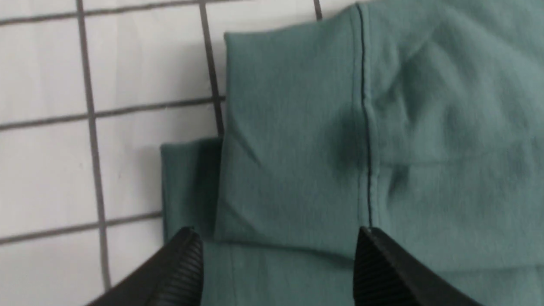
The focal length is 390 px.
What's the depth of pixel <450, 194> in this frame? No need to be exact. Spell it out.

Fifteen centimetres

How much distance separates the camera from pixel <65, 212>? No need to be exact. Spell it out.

Fourteen centimetres

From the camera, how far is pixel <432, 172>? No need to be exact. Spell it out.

Fifteen centimetres

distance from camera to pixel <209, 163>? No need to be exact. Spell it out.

Fifteen centimetres

